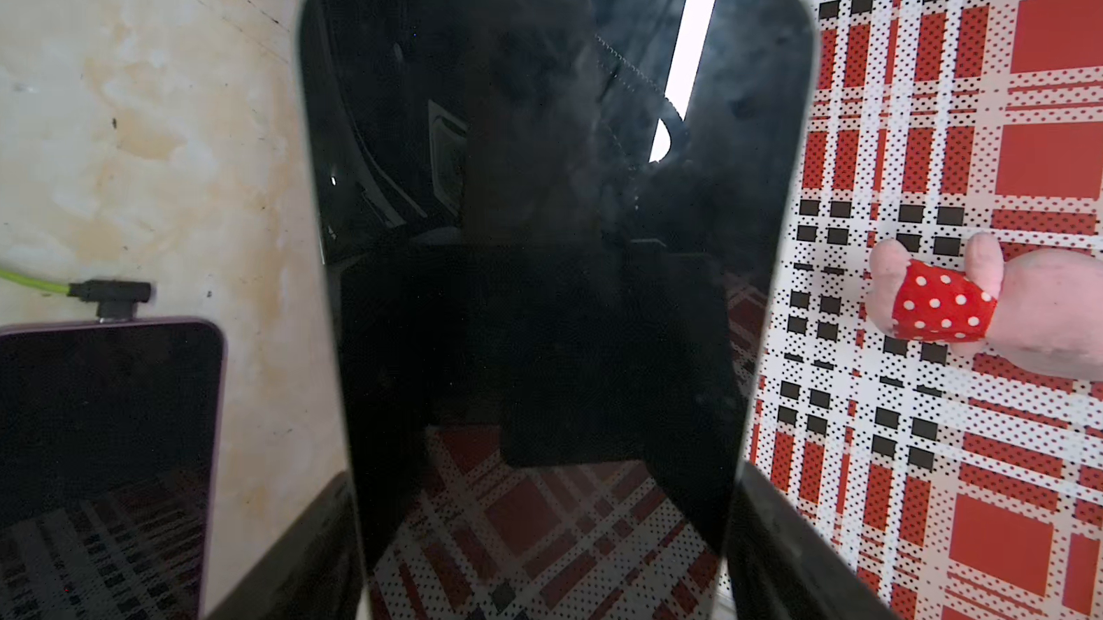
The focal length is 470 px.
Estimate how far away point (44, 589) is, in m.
0.162
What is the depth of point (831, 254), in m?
0.574
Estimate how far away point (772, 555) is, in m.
0.069
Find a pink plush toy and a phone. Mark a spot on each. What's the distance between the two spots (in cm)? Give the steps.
Pink plush toy: pixel (1062, 312), depth ≈ 37.9 cm
Phone: pixel (79, 444), depth ≈ 16.7 cm
Difference across the image ≈ 58.8 cm
Depth difference = 37.9 - 16.7 = 21.2 cm
Total distance = sqrt(difference across the image^2 + depth difference^2) = sqrt(58.8^2 + 21.2^2) = 62.5 cm
